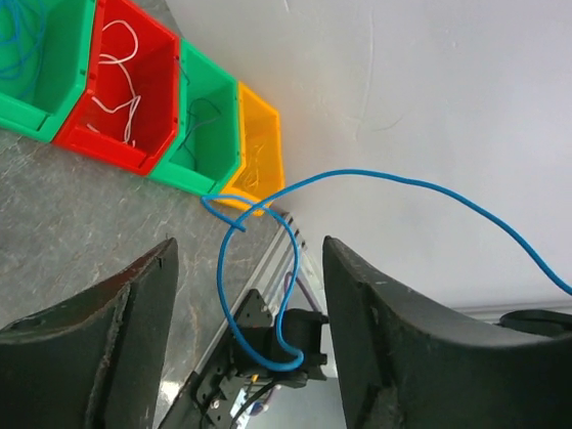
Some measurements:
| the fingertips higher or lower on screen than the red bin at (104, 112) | Lower |
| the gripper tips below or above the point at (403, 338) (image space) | Above |
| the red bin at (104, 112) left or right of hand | Left |
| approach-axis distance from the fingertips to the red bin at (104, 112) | 11.6 inches |
